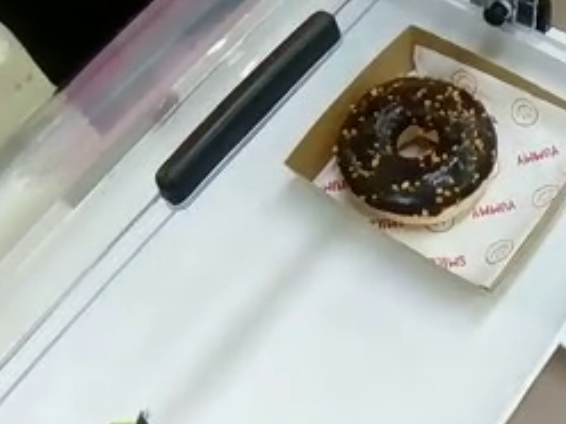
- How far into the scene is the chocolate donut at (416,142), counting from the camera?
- The chocolate donut at (416,142) appears at a camera distance of 481mm.
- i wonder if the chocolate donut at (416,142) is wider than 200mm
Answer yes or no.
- No
